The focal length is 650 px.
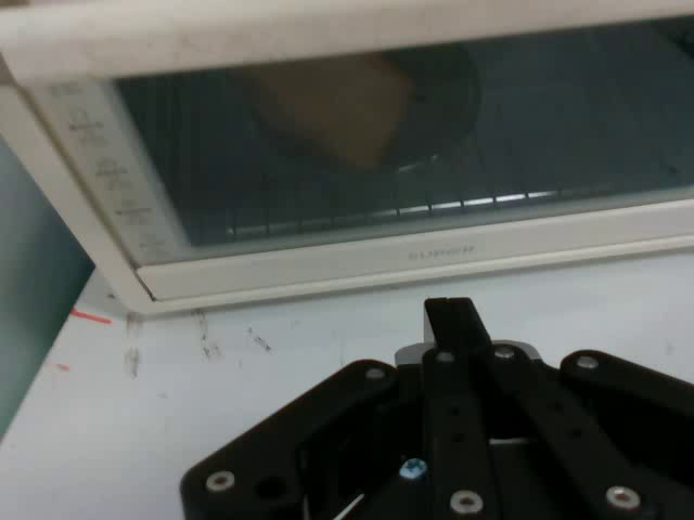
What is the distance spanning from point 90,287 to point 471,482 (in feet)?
1.506

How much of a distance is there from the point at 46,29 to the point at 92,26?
0.048 feet

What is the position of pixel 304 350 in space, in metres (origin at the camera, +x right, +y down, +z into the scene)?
(-0.031, 0.064, 0.461)

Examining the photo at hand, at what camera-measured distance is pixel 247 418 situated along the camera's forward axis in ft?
1.418

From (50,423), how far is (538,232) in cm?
35.2

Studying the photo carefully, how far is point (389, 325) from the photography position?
18.44 inches

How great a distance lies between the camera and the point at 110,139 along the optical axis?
12.64 inches

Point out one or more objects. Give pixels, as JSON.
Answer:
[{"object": "glass", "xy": [434, 130]}]

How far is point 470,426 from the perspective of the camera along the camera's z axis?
4.53 inches

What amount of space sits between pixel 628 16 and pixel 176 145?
22.3 cm

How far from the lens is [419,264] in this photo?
455 mm

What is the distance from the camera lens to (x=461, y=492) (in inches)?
3.83

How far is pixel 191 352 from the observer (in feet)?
1.525

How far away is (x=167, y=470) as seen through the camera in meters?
0.416

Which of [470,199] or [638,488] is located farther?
[470,199]

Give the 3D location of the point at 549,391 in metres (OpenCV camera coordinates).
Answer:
(0.038, 0.025, 0.126)

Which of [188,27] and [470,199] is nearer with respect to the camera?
[188,27]

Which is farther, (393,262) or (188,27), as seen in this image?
(393,262)
